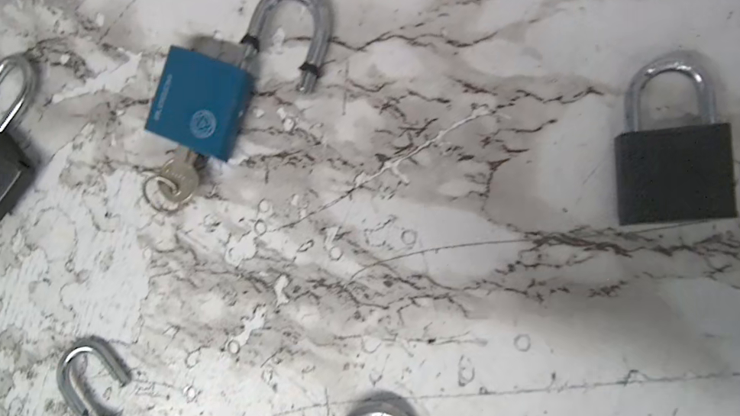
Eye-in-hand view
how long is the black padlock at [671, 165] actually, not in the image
0.053 m

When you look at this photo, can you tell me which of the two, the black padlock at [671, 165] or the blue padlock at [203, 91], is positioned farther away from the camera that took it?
the blue padlock

